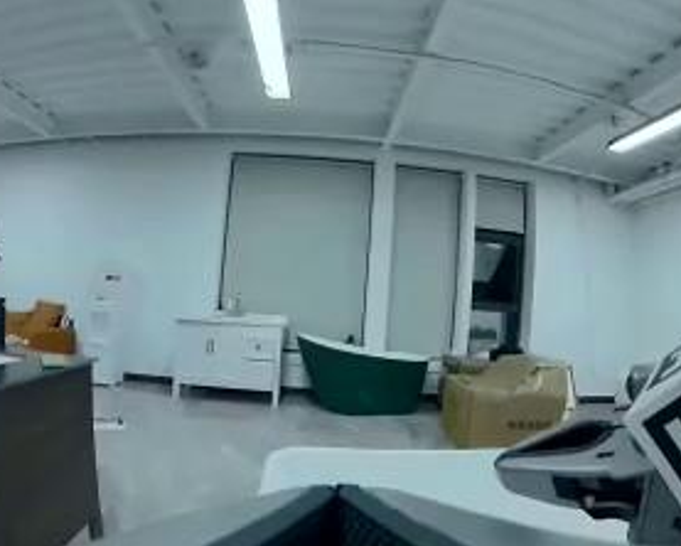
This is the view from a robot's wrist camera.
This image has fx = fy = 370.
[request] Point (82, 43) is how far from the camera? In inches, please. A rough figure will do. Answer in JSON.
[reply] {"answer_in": 91}
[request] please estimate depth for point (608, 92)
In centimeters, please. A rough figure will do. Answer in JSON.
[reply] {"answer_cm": 271}
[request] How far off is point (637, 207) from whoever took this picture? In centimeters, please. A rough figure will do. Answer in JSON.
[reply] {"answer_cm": 401}
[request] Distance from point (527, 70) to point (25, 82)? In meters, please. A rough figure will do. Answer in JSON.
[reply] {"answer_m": 4.43}
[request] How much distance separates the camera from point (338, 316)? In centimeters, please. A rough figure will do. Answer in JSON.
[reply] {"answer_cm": 381}
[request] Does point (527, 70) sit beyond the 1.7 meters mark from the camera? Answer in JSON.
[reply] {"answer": true}
